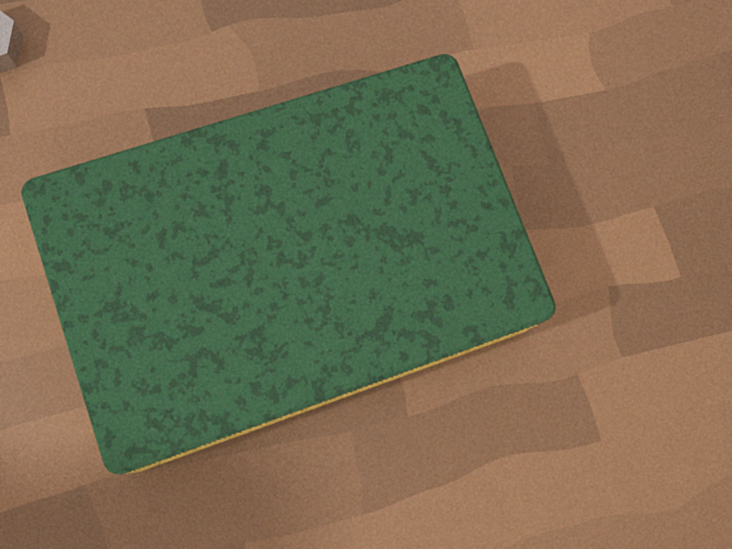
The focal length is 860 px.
Camera-to-sponge located at (282,261) range?
A: 16.5 inches
B: 7.9 inches
C: 3.8 inches
D: 34.3 inches
B
Camera-to-spot at pixel (590,286) range?
A: 6.2 inches
B: 9.2 inches
B
Camera-to-spot at pixel (171,166) range?
A: 8.0 inches
B: 15.5 inches
A
Camera-to-spot at pixel (485,52) range?
A: 2.1 inches
B: 9.7 inches
C: 4.5 inches
D: 1.0 inches
B
Camera-to-spot at pixel (262,242) range?
A: 11.6 inches
B: 8.0 inches
B
Camera-to-spot at pixel (662,262) range?
A: 18.8 inches
B: 13.3 inches
C: 9.4 inches
C
